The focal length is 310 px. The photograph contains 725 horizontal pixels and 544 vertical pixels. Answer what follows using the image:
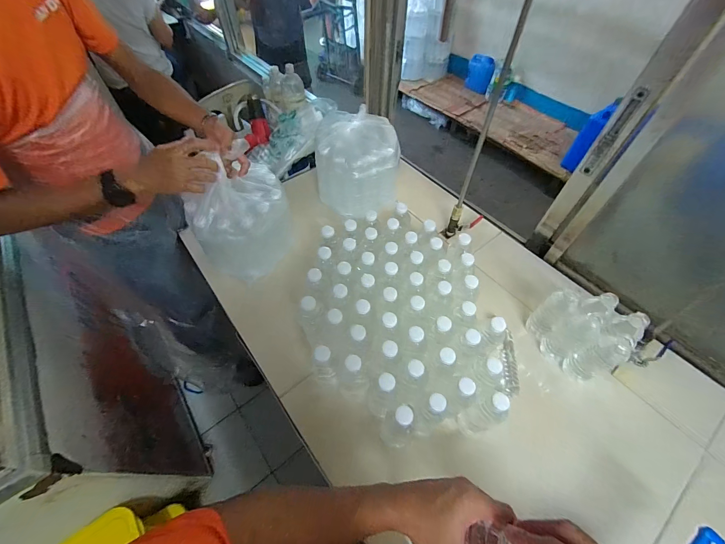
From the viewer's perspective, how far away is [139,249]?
0.829 meters

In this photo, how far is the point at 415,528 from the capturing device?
0.357 metres

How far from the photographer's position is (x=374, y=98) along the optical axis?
1.078m

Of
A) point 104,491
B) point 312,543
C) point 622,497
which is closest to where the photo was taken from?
point 312,543

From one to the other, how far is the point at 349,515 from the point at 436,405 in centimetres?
19.9

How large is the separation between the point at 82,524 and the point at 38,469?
1.365 ft

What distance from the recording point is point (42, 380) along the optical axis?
0.641 meters

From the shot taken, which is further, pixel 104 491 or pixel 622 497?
pixel 104 491

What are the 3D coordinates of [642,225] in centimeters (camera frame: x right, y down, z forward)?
(61.5, -10.2, 68.2)

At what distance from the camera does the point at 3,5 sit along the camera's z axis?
494 mm

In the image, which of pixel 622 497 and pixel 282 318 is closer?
pixel 622 497

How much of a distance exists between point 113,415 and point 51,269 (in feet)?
1.405

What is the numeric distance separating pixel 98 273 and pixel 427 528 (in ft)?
3.334

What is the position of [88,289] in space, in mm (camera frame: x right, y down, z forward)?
(-812, 51, 921)

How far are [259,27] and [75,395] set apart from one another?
95.22 inches

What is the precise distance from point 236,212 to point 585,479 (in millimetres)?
897

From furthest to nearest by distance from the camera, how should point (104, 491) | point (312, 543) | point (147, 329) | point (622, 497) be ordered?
point (147, 329)
point (104, 491)
point (622, 497)
point (312, 543)

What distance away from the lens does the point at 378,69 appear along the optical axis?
3.325 ft

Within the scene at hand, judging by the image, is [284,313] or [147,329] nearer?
[284,313]

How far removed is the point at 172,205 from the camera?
33.26 inches

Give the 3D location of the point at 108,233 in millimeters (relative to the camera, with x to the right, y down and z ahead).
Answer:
(-615, -92, 751)

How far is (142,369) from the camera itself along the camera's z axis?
1215mm

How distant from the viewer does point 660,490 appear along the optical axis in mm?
584
